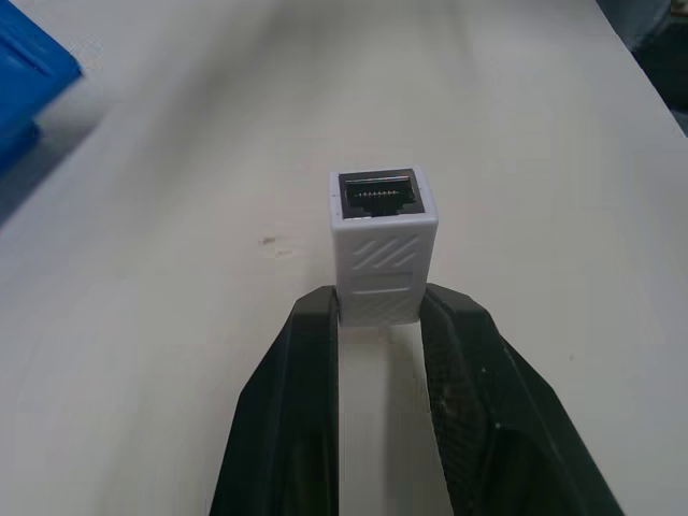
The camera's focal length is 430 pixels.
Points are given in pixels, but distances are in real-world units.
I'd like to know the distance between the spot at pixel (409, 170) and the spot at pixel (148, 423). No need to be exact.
About 91 mm.

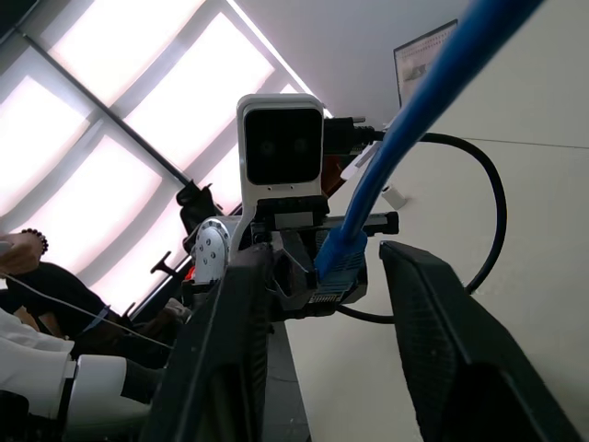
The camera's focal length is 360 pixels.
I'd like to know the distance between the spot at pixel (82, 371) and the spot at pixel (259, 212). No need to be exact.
About 244 mm.

